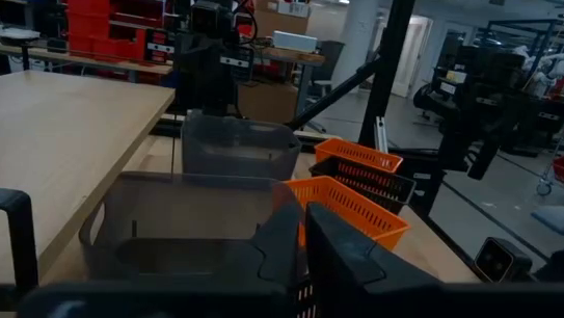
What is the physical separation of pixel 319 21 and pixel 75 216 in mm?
4629

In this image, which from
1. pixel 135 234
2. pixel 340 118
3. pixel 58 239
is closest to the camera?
pixel 58 239

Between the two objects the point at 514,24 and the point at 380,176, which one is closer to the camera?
the point at 380,176

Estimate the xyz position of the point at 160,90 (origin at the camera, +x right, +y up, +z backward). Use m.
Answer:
(-0.175, 0.098, -0.479)

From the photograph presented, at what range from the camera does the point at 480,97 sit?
31.37 inches

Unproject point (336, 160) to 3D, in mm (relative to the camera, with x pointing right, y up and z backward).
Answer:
(102, -3, -644)

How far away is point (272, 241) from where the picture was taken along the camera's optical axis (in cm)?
7.5

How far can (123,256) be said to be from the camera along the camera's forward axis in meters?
0.36

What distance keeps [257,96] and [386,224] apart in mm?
2355

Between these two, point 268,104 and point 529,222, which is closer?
point 268,104

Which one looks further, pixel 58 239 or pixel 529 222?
pixel 529 222

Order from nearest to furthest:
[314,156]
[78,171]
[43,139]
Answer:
[78,171] → [43,139] → [314,156]

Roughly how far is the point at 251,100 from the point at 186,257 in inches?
94.96

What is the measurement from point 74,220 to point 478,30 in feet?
18.57

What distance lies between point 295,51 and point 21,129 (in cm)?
262.6

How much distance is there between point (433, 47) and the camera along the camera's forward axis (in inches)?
192.35

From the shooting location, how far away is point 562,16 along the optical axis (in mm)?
4402

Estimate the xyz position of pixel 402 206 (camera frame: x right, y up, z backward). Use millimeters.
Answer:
(204, -80, -572)

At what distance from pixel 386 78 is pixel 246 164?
1.386 feet

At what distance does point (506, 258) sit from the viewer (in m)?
0.41

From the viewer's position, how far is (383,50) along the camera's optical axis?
2.497 ft

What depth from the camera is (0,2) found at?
315.3 cm

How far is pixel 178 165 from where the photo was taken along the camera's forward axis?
1.941 ft
